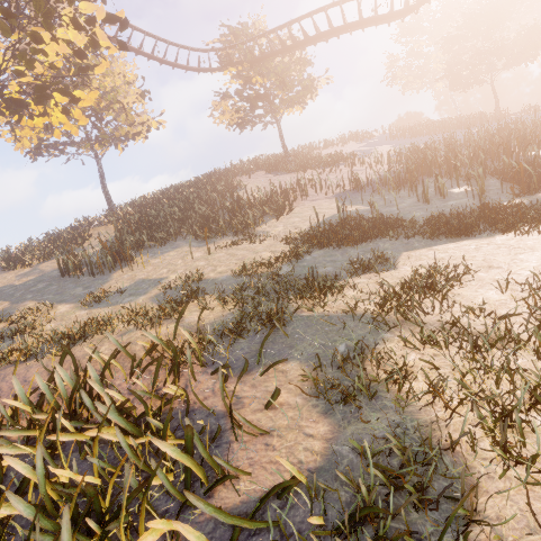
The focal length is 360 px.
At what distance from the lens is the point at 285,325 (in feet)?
22.4

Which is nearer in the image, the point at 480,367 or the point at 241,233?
the point at 480,367

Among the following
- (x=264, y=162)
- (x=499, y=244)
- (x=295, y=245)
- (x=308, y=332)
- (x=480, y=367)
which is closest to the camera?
(x=480, y=367)

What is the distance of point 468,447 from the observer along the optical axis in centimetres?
361

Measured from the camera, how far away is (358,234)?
10.9 m

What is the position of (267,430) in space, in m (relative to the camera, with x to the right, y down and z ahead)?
(-0.06, 1.80, 4.32)

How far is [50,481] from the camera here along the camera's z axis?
11.8 feet

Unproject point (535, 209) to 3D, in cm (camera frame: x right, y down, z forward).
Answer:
(677, -162, 967)

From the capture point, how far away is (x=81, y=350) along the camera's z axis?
768 centimetres

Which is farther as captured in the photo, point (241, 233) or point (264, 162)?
point (264, 162)

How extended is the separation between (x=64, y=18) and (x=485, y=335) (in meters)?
14.3

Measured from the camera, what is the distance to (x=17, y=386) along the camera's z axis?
194 inches

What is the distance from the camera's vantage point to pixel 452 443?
11.5 ft

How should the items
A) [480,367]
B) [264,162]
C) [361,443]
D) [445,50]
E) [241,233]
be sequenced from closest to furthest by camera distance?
[361,443] → [480,367] → [241,233] → [264,162] → [445,50]

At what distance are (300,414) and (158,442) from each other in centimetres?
182

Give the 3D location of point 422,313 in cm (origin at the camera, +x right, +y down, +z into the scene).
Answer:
(250, 67, 630)

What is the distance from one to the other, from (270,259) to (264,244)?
2696 millimetres

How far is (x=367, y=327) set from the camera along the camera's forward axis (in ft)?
20.3

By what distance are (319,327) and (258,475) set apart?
3.14 m

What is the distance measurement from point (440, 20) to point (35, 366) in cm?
5794

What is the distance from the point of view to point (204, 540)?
2510 millimetres

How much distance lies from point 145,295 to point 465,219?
920 cm

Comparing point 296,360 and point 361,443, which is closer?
point 361,443
